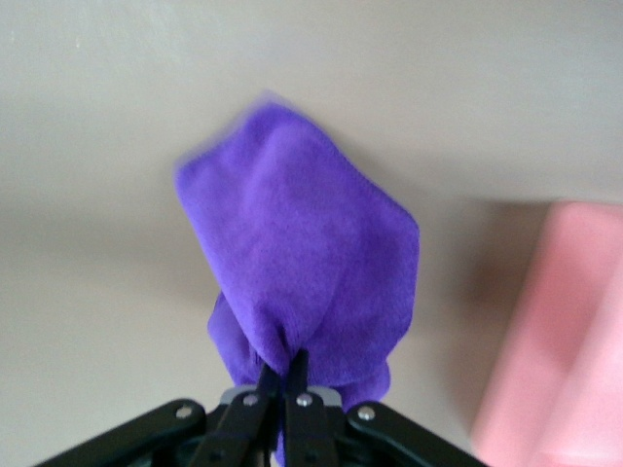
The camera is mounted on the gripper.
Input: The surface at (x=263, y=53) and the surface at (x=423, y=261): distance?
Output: Roughly 0.218 metres.
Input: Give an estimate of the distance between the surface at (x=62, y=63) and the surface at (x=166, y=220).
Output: Around 0.140 metres.
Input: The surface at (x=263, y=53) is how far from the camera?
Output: The depth is 0.279 metres.
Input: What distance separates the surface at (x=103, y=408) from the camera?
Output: Close to 0.404 metres.
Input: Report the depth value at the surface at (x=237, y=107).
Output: I'd estimate 0.293 metres.
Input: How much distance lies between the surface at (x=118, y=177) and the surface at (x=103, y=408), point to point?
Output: Best guess: 0.260 metres.
